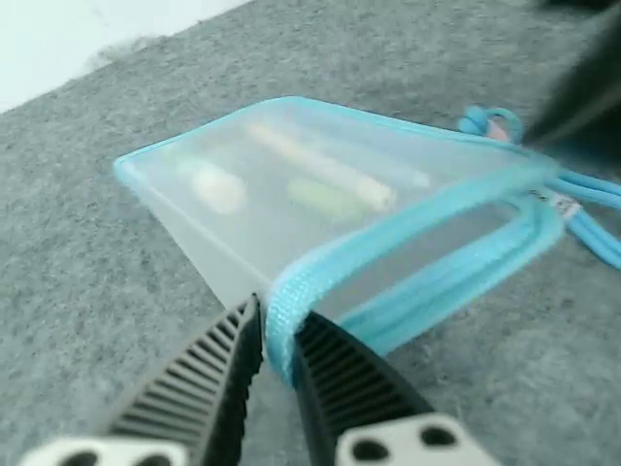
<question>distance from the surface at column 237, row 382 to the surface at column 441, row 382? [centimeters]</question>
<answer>12.0</answer>
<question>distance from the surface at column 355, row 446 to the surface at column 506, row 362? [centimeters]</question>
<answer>14.1</answer>
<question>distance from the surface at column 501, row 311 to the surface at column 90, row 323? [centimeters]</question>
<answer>20.7</answer>
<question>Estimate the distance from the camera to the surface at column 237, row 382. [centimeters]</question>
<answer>9.7</answer>
